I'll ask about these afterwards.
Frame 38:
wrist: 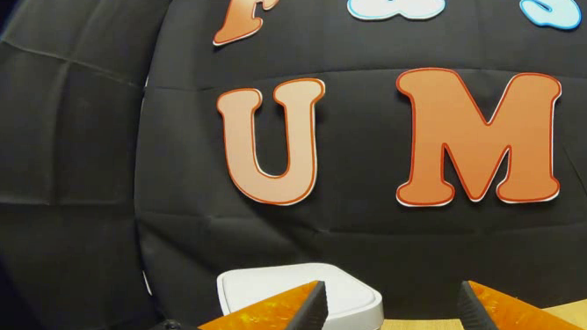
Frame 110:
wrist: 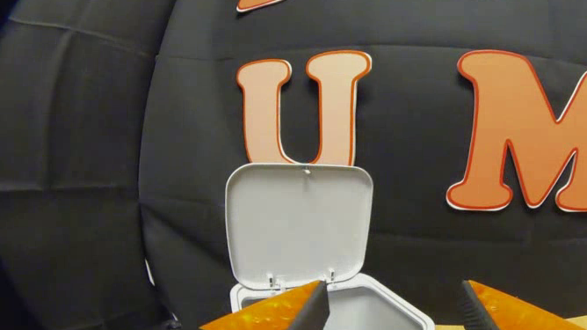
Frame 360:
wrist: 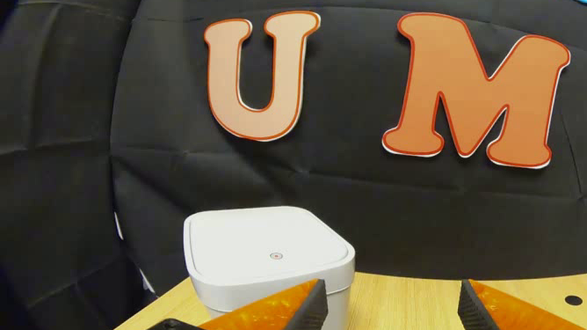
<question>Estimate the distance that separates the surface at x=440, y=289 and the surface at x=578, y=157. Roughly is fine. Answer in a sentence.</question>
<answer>My estimate is 48 centimetres.</answer>
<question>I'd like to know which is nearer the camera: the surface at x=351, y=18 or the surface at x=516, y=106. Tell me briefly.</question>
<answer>The surface at x=516, y=106, it seems.</answer>
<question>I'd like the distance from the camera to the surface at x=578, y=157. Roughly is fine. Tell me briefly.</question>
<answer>Estimated at 35 centimetres.</answer>
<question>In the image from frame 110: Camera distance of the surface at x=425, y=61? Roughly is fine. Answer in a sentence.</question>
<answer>The camera is 43 centimetres from the surface at x=425, y=61.</answer>
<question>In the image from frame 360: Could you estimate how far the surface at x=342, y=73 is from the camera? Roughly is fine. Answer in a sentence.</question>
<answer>I'd say 53 centimetres.</answer>
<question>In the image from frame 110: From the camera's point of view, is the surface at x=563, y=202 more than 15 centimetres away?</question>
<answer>Yes.</answer>
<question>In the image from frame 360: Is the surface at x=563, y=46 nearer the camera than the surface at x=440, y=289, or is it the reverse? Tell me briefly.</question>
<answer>Closer: the surface at x=563, y=46</answer>
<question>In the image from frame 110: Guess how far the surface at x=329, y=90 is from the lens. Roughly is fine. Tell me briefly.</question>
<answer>Approximately 53 centimetres.</answer>
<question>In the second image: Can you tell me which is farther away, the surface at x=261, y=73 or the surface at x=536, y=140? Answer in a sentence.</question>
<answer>The surface at x=261, y=73 is more distant.</answer>
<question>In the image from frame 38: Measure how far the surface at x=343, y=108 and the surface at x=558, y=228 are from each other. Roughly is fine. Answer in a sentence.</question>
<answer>I get 59 centimetres.</answer>
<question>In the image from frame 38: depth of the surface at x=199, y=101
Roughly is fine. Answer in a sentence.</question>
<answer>The surface at x=199, y=101 sits about 83 centimetres away.</answer>
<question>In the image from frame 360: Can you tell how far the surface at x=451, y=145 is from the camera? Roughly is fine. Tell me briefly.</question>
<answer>Maybe 47 centimetres.</answer>
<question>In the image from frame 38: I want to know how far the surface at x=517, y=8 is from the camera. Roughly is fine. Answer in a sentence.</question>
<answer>The depth is 40 centimetres.</answer>
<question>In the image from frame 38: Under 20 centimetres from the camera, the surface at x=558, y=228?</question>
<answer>No.</answer>
